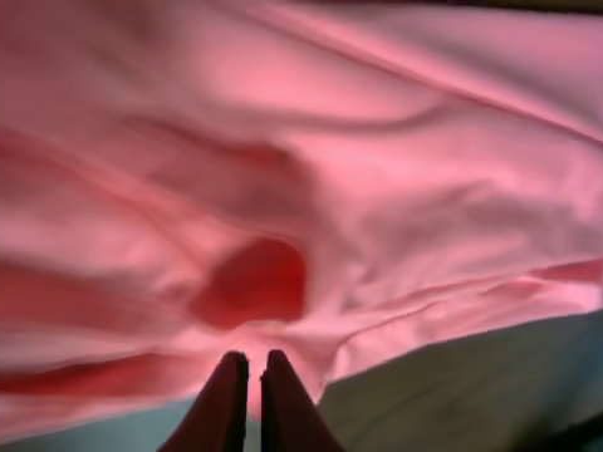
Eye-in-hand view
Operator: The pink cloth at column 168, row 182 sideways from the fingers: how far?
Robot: left: 30 mm
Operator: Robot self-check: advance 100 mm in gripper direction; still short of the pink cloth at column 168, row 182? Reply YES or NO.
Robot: NO
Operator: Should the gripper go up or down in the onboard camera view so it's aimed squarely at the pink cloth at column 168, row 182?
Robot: up
